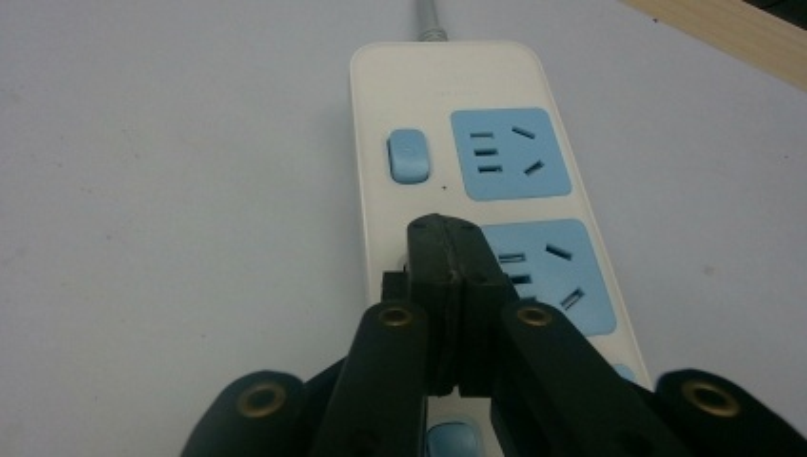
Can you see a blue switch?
yes
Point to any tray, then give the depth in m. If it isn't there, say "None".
None
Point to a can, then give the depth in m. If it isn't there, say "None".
None
